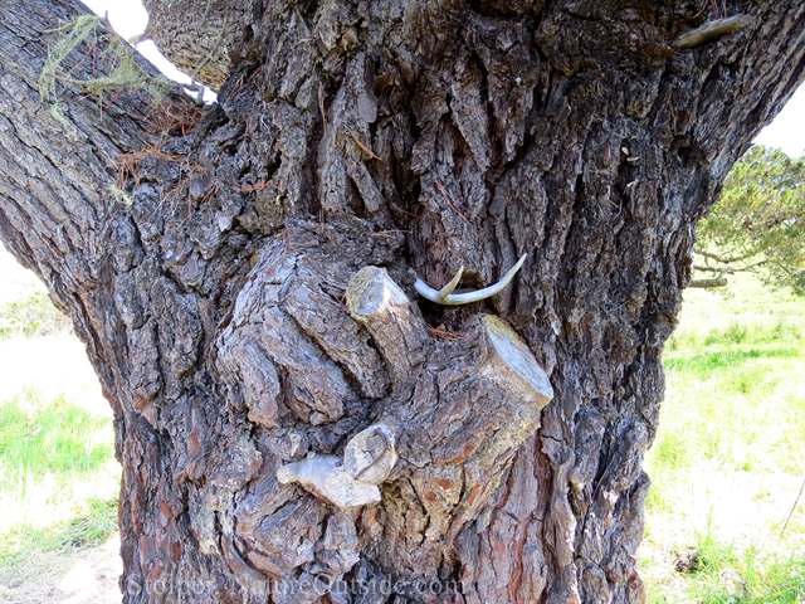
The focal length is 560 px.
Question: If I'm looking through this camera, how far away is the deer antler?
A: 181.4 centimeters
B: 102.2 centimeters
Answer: B

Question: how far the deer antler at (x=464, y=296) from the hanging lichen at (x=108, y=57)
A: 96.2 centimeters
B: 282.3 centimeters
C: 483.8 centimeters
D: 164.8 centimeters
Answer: A

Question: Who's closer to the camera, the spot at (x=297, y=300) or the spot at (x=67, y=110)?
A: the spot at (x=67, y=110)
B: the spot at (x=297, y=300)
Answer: B

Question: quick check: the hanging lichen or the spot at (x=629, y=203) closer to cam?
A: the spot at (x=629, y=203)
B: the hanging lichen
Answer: A

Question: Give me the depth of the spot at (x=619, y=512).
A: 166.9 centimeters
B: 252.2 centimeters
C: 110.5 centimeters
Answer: C

